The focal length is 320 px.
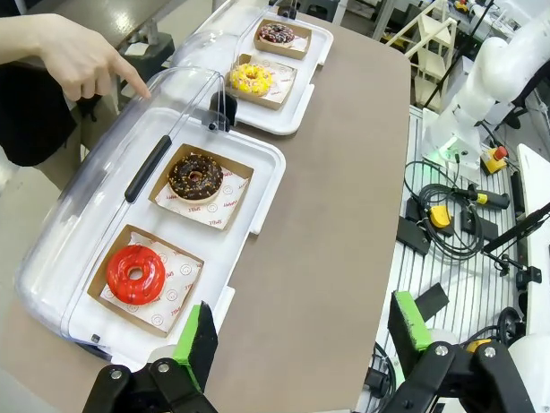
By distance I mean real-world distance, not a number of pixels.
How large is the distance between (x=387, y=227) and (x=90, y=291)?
53.1cm

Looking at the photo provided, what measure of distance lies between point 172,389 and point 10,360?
0.52 metres

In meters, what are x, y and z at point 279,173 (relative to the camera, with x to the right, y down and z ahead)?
(0.009, -0.059, 0.581)

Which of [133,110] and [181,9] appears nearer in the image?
[133,110]

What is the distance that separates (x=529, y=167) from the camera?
2.859ft

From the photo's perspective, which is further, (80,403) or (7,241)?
(7,241)

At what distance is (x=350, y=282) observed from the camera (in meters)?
0.53

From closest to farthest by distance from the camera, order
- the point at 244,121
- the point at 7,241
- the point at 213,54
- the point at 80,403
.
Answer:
the point at 80,403
the point at 213,54
the point at 244,121
the point at 7,241

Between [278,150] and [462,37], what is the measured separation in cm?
213.9

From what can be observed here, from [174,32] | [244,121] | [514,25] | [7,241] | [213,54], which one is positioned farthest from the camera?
[174,32]

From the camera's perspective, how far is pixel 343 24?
2515 millimetres

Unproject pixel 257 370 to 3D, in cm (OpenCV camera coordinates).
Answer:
(-2.6, 24.5, 44.3)

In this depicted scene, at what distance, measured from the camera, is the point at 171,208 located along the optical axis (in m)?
0.53

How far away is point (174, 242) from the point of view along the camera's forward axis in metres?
0.51

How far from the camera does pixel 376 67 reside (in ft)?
2.77

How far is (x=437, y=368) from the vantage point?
0.08 metres

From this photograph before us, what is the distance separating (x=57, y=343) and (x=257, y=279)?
34.6 centimetres

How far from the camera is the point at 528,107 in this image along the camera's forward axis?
2573 mm

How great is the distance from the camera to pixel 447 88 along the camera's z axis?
6.446 ft

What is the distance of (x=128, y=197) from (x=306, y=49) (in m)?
0.65

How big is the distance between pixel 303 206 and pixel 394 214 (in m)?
0.19

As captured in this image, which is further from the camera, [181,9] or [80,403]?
[181,9]

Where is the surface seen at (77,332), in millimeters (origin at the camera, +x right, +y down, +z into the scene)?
(-290, 186, 390)
